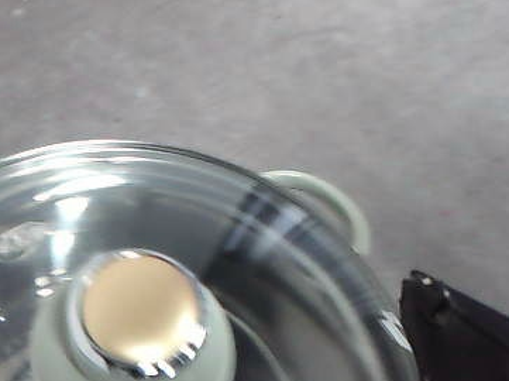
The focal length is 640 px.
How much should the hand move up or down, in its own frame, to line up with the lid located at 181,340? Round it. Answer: Down 2 in.
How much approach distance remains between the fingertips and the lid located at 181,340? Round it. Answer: 2 in.
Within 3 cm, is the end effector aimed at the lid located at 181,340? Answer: Nope.
